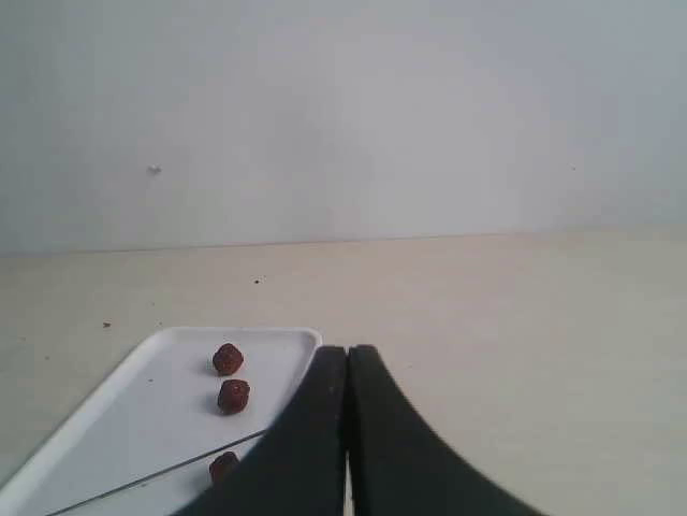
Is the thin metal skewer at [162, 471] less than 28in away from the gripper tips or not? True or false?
true

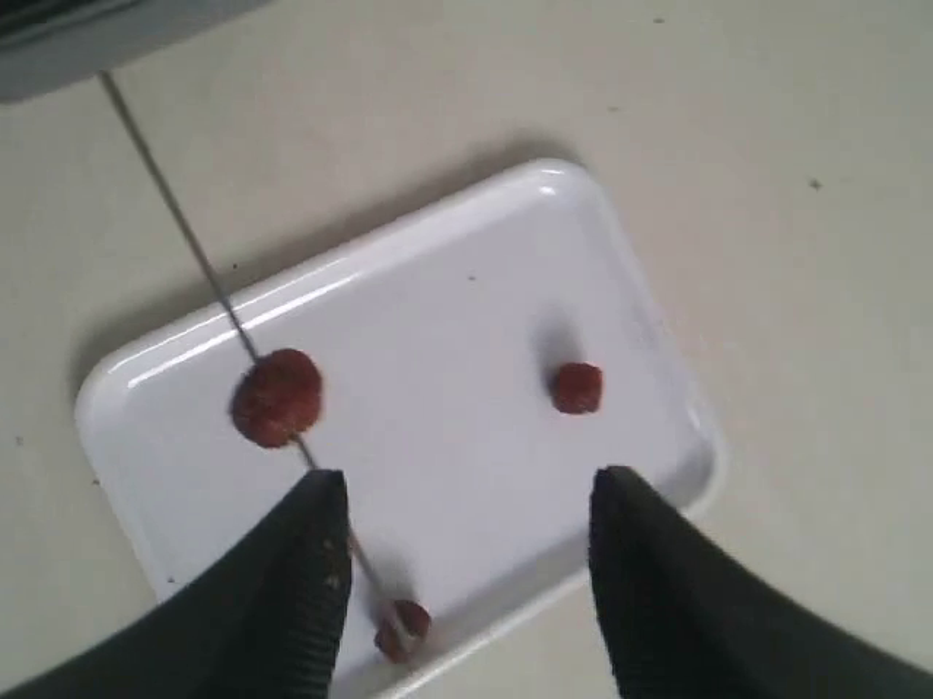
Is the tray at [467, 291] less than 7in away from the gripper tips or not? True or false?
false

